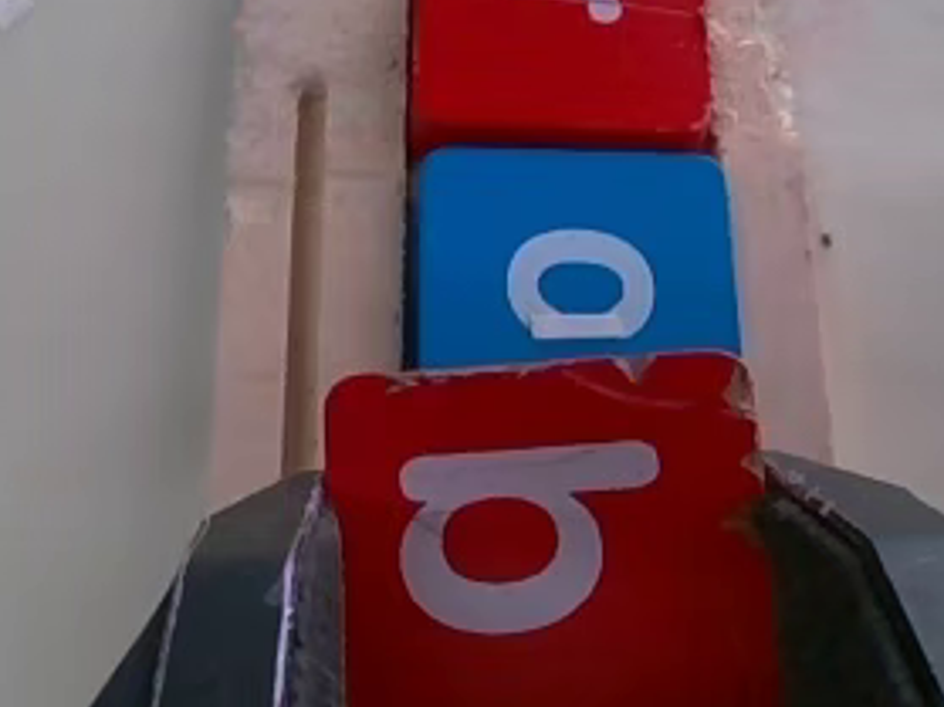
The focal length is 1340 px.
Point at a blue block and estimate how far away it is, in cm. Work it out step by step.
Pixel: (556, 252)
Edge pixels: (414, 258), (732, 258)
Size in the image = 732 - 414 = 318 px
Actual size ≈ 3.0 cm
Distance from the camera = focal length * actual size / size in the image = 1340 * 3.0 / 318 = 12.6 cm
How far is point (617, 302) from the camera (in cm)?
12.5
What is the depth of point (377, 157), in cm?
13.7
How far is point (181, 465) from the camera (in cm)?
12.9
